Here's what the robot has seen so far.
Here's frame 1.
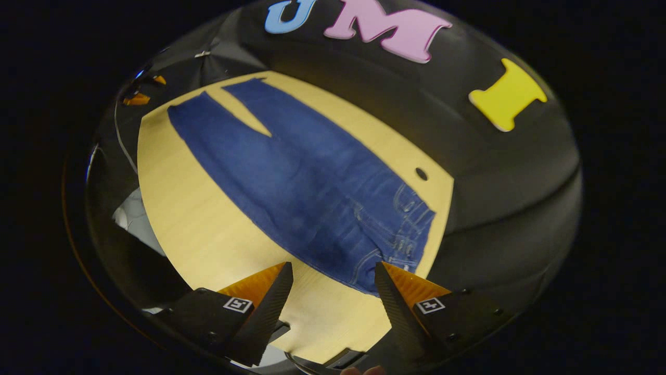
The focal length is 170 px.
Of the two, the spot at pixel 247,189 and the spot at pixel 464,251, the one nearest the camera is the spot at pixel 247,189.
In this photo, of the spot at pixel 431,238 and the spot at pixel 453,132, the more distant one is the spot at pixel 453,132.
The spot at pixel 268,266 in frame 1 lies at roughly 0.221m from the camera.
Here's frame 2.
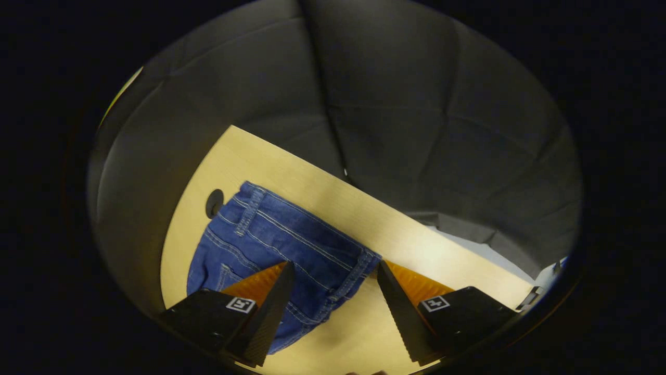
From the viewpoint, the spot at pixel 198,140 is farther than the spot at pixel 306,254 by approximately 0.060m.
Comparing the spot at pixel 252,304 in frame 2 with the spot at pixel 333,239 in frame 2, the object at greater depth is the spot at pixel 333,239 in frame 2.
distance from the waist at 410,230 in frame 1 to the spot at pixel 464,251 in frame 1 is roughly 0.380m
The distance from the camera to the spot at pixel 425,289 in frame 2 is 0.077m.
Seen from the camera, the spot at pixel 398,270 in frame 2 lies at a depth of 0.112m.
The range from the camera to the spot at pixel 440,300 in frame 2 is 0.055m.
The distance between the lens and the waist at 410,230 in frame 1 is 0.313m.
